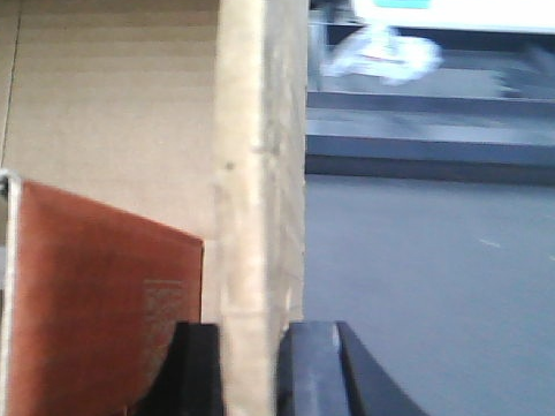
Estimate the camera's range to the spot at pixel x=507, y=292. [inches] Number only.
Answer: 28.5
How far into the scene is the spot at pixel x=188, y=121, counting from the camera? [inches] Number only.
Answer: 11.7
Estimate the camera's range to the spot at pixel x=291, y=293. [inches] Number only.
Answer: 4.7
